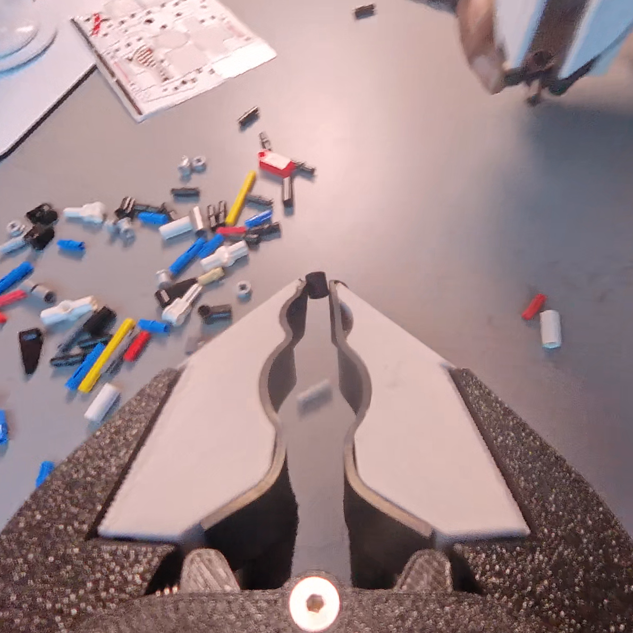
How far is the small black Lego pin at <316, 283> located from the instruction sheet at <170, 44>? Answer in millimetres. Format: JSON Answer: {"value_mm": 266}
How far off is the grey table at <590, 376> from whoever took this picture? Answer in millimetres. Format: JSON Answer: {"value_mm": 184}
Say how much deeper the instruction sheet at <170, 44> sits than the small black Lego pin at <316, 283>. Answer in millimetres. Format: JSON Answer: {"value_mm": 167}
How far does the camera sit from the point at <18, 89>? Answer in millimetres. Format: JSON Answer: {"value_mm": 305}
